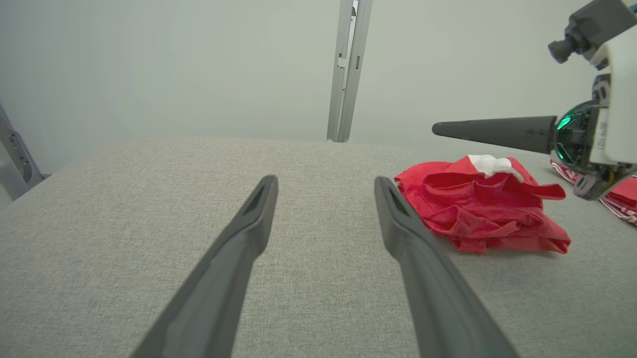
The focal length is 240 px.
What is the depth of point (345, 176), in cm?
36.2
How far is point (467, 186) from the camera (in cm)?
25.8
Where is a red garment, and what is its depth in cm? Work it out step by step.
Position in the image: (480, 210)
Edges: (482, 172), (482, 252)
Size in pixels = 252 - 172 = 80 px
True size ≈ 8.5 cm
Depth = focal length · true size / size in pixels = 240 · 8.5 / 80 = 25.5 cm
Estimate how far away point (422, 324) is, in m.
0.065
